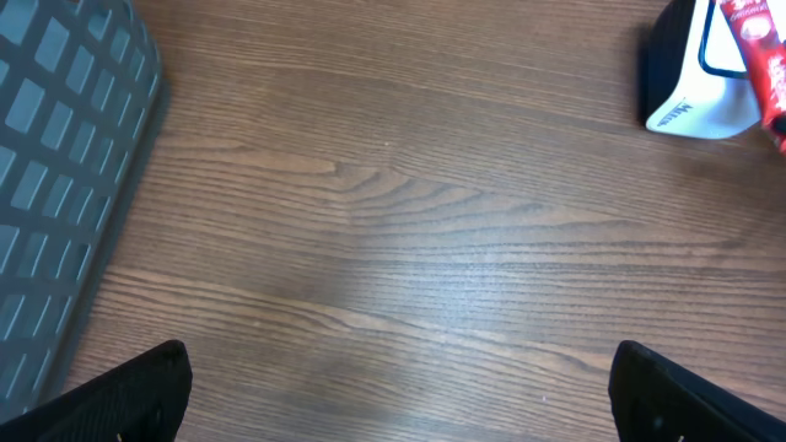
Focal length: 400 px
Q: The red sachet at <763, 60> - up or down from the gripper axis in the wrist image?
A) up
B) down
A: A)
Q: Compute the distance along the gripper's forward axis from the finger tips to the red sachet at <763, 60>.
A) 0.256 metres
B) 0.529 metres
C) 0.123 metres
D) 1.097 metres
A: A)
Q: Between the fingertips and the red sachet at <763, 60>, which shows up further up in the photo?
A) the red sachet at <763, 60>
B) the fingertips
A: A)
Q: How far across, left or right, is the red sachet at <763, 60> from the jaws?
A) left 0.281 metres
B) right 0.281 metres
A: B)
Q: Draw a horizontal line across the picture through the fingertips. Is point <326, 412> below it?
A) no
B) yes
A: B)
